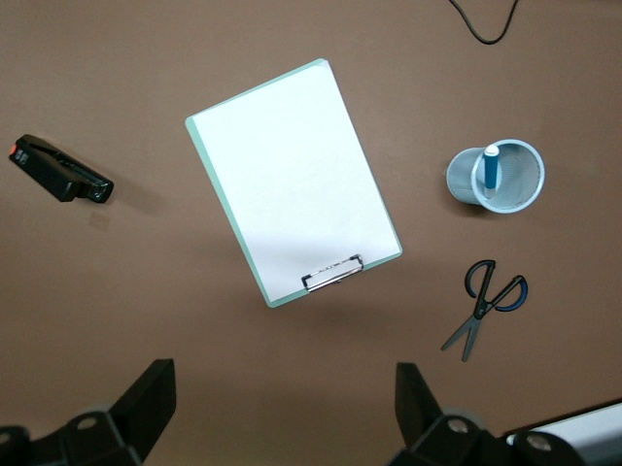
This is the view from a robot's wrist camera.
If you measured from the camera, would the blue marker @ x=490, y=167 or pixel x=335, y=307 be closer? blue marker @ x=490, y=167
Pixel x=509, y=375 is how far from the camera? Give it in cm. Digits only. 59.0
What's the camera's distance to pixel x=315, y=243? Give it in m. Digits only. 0.564
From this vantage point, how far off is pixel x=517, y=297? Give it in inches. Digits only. 22.5
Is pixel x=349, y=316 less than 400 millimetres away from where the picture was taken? No.
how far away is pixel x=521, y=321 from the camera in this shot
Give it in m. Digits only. 0.578
